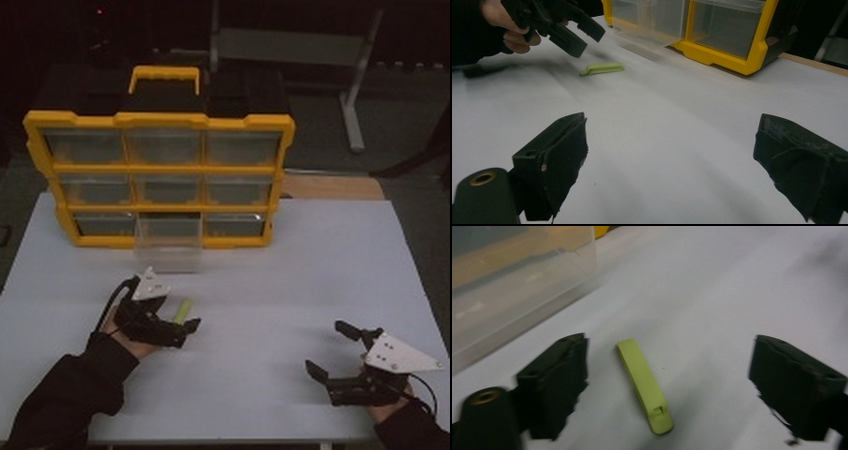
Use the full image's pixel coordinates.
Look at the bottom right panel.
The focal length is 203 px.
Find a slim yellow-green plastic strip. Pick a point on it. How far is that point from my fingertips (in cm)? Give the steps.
Where the fingertips would meet: at (668, 349), depth ~ 11.2 cm
Slim yellow-green plastic strip: at (644, 384), depth ~ 12.4 cm
Ahead = object depth - fingertip depth = 12.4 - 11.2 = 1.2 cm
Right of the fingertips ~ -1.3 cm
Down from the fingertips ~ 2.2 cm
Straight-line distance = sqrt(ahead**2 + right**2 + down**2) = sqrt(1.2**2 + (-1.3)**2 + 2.2**2) = 2.8 cm
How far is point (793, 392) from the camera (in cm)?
6.8
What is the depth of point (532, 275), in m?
0.177
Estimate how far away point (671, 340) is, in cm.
15.7
